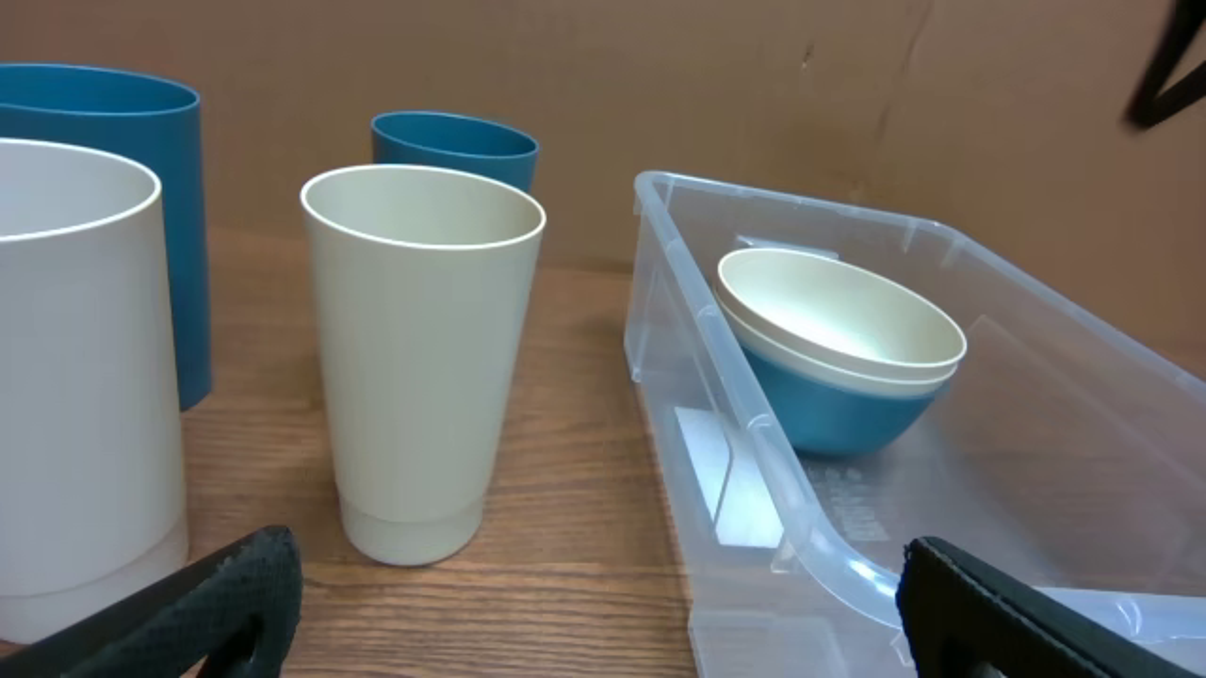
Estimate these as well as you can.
[request] So the gripper opens to 13 cm. Is the cream tumbler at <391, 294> narrow enough for it?
[reply] Yes.
[request] To put the white bowl at <818, 304> at the container at <1044, 469>, which way in the frame must it move? Answer with up or down.
[reply] Down.
[request] how far and which way, in camera directions (left/right, up/down, forward/back), is the cream tumbler at <391, 294> from the container at <1044, 469>?
[reply] 34.8 cm left / 9.6 cm up / 17.7 cm back.
[request] Does the white bowl at <818, 304> need to be pushed right or left to be horizontally centred in the photo?
[reply] Left.
